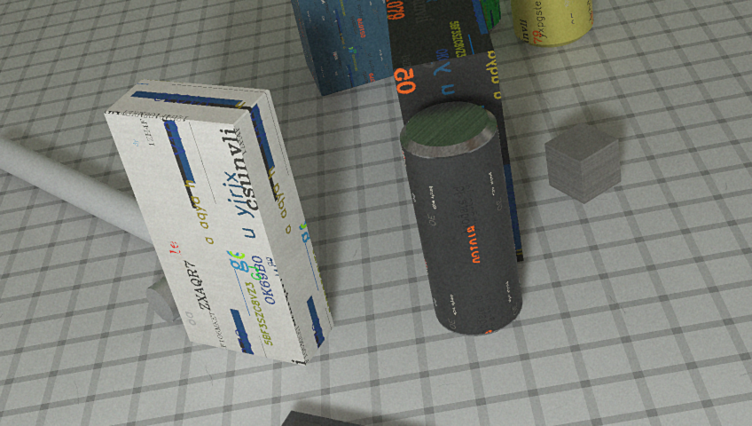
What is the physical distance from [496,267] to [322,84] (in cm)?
34.4

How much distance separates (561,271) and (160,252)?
0.805ft

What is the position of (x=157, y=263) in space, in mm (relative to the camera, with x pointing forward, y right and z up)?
(782, -153, -35)

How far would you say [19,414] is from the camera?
0.679 metres

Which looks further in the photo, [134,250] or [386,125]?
[386,125]

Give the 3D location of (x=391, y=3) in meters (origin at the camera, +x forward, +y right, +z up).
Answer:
(0.698, 0.010, 0.131)

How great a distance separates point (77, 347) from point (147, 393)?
0.252 ft

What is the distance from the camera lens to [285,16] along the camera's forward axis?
3.526ft

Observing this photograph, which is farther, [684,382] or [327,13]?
[327,13]

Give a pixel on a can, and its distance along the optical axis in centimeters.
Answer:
(463, 216), 60.5 centimeters

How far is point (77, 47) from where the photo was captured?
110.7cm

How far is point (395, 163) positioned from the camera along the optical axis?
0.828 metres

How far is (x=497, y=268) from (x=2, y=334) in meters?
0.343

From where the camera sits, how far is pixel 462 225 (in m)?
0.608

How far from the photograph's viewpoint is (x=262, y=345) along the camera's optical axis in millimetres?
673

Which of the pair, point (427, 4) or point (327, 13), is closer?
point (427, 4)

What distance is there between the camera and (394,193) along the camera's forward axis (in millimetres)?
796

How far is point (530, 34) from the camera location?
92.2cm
